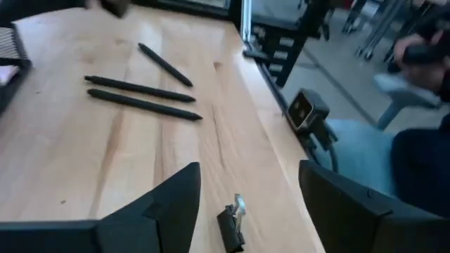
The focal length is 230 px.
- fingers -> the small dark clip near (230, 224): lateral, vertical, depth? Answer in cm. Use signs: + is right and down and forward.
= -0.7, +7.6, +4.5
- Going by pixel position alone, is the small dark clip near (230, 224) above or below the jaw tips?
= below
